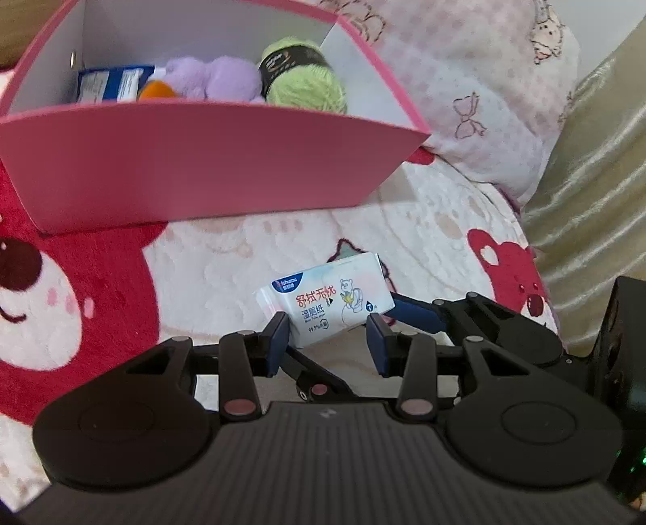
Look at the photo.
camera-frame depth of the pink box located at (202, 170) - 15.9cm
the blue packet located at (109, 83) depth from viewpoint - 18.3cm
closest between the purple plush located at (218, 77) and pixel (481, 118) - the purple plush located at (218, 77)
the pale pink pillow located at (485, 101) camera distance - 35.8cm
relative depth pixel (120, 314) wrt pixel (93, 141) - 4.6cm
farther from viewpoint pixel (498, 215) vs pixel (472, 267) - pixel (498, 215)
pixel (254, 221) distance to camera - 22.8cm
